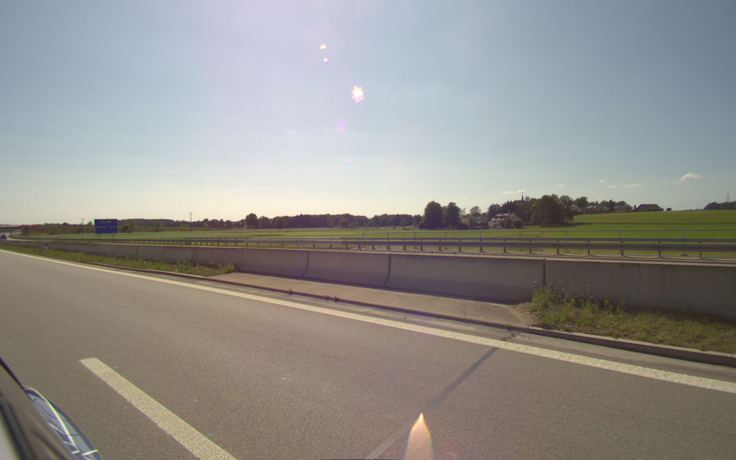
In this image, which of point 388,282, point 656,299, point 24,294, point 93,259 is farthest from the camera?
point 93,259

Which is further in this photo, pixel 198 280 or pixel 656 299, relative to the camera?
pixel 198 280

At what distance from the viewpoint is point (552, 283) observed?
266 inches

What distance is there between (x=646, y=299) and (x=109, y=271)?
18.4 metres

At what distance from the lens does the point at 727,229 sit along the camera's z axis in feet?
51.1

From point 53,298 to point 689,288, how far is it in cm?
1282

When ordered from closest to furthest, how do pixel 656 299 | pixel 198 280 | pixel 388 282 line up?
pixel 656 299, pixel 388 282, pixel 198 280

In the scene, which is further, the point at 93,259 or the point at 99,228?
the point at 99,228

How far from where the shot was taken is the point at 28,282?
42.3ft

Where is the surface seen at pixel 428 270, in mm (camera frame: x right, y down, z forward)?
(1465, 908, 8473)

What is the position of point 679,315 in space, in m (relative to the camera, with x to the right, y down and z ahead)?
(4.44, 1.18, 5.36)

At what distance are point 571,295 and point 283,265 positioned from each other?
8.10 metres

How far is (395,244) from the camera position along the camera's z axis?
82.8 feet

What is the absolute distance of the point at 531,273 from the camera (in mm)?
7012

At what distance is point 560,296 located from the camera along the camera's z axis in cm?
631

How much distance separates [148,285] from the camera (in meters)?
11.7

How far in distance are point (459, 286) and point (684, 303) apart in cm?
353

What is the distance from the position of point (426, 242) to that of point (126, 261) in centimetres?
1675

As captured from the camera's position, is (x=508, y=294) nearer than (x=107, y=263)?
Yes

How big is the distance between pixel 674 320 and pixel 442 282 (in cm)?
387

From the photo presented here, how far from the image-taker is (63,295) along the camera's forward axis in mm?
9783

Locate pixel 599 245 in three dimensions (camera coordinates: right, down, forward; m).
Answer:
(10.89, 0.77, 17.53)

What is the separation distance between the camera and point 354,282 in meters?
9.68
